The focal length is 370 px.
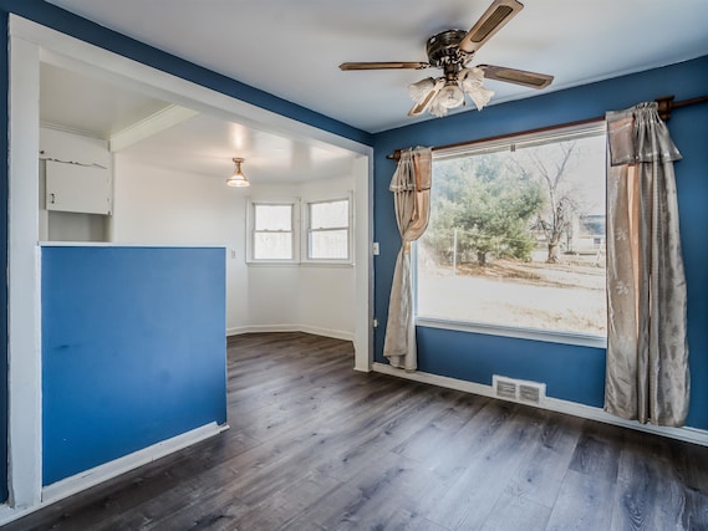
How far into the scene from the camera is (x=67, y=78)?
9.31 feet

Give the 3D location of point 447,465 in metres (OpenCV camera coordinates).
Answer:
(0.56, 1.20, 2.19)

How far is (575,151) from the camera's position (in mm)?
2825

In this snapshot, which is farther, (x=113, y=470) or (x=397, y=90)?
(x=397, y=90)

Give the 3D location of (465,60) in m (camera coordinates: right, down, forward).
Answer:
(0.64, -1.17, 2.08)

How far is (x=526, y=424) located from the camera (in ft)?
8.83

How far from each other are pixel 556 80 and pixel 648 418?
2468mm

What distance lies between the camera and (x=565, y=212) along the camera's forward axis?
287cm

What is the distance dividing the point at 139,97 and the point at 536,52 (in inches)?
120

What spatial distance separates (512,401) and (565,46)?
2665 mm

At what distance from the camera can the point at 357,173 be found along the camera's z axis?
13.4 feet

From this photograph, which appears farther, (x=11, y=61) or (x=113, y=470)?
(x=113, y=470)

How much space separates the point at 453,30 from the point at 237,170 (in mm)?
3361

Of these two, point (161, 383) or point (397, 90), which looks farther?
point (397, 90)

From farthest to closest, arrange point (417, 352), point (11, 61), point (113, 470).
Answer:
point (417, 352) → point (113, 470) → point (11, 61)

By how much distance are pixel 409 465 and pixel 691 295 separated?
214 cm

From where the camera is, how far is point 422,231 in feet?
11.8

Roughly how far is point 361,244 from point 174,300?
205 centimetres

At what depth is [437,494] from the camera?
194cm

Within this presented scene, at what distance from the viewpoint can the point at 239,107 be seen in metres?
2.78

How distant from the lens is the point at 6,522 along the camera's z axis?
1.81m

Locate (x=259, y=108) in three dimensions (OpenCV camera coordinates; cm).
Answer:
(-73, -121, 291)

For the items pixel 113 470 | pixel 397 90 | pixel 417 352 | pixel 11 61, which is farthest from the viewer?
pixel 417 352
